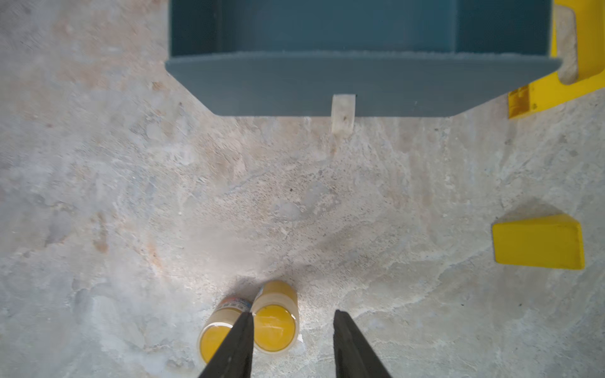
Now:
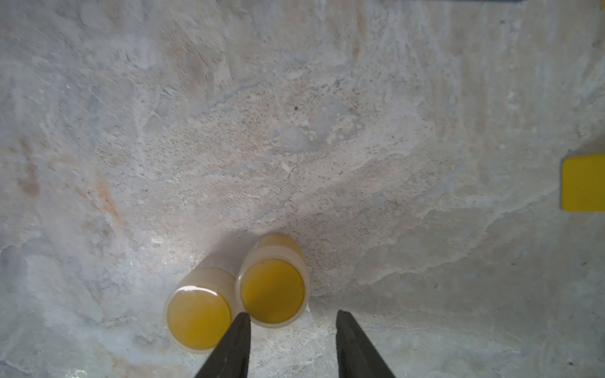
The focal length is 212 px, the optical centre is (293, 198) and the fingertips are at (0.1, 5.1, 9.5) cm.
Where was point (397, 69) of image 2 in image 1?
[362, 162]
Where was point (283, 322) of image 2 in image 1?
[281, 350]
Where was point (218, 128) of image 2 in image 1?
[236, 204]
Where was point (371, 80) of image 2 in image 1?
[345, 170]
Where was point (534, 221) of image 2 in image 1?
[475, 271]
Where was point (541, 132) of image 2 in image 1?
[473, 204]
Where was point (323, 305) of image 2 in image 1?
[313, 337]
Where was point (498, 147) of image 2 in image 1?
[442, 215]
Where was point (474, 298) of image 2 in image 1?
[434, 333]
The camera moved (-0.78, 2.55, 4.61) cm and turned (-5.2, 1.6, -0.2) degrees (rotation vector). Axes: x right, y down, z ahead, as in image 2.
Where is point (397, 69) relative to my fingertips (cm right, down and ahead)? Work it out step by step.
Match in image 1: (362, 162)
Lens distortion: small
Corrected for the turn = (362, 162) rotated by (5.2, -1.6, 0.2) degrees = (357, 142)
Disparity in y = 142 - 69 = 73 px
Pixels from centre = 142 - 198 = -56 px
Depth = (focal length × move down - pixels from centre × move ahead) / disparity = (212 × 2.55 - (-56) × 4.61) / 73 = (540.6 - (-258.16)) / 73 = 798.76 / 73 = 10.9 cm
Right of the camera ≈ 5.3 cm
Down from the camera ≈ -6.2 cm
Offset = (right, down, depth) - fingertips = (5.3, -6.2, 10.9) - (0.1, 5.1, 9.5) = (5.2, -11.3, 1.4) cm
Would the fingertips close on that exact spot? no
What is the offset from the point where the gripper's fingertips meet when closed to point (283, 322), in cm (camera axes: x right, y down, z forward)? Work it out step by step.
Match in image 1: (281, 350)
Lens distortion: small
Corrected for the turn = (281, 350) rotated by (5.2, -1.6, 0.2) degrees = (275, 323)
Disparity in x = 275 - 283 = -8 px, too small to triangulate
Estimated depth ≈ 10.0 cm
Right of the camera ≈ -0.5 cm
Down from the camera ≈ 5.4 cm
Offset = (right, down, depth) - fingertips = (-0.5, 5.4, 10.0) - (0.1, 5.1, 9.5) = (-0.6, 0.3, 0.5) cm
Would the fingertips close on that exact spot? yes
